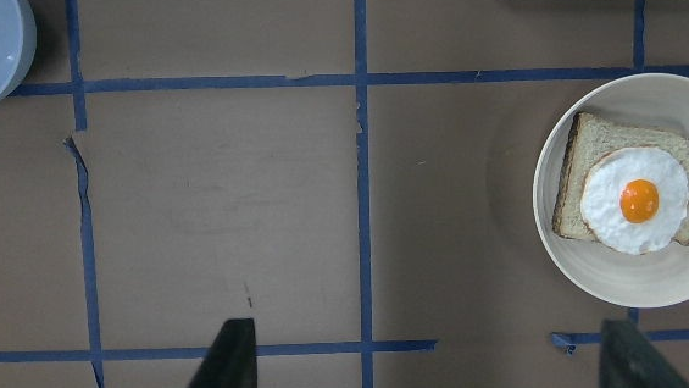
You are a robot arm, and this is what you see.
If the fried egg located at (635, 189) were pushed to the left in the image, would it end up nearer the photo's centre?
yes

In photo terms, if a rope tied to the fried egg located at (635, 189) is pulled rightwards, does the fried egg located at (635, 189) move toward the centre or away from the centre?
away from the centre

